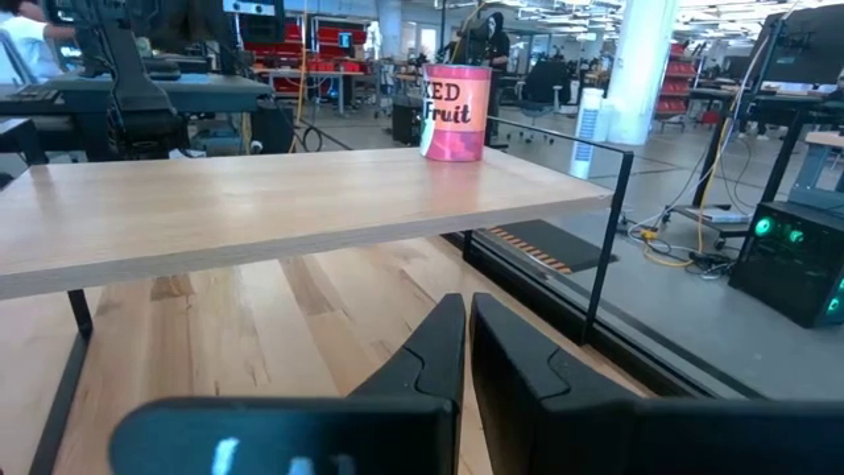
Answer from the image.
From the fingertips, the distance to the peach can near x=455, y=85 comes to 33.5 centimeters.
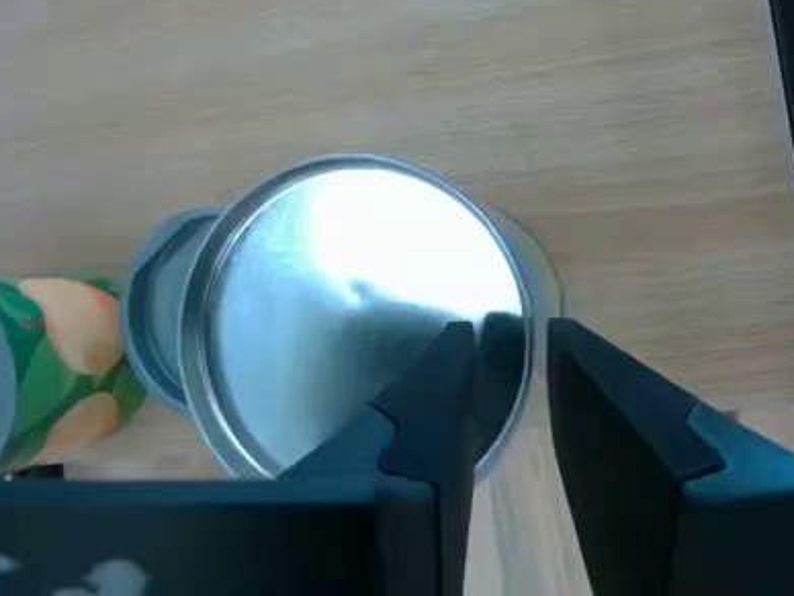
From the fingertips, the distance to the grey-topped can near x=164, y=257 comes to 14.1 centimeters.
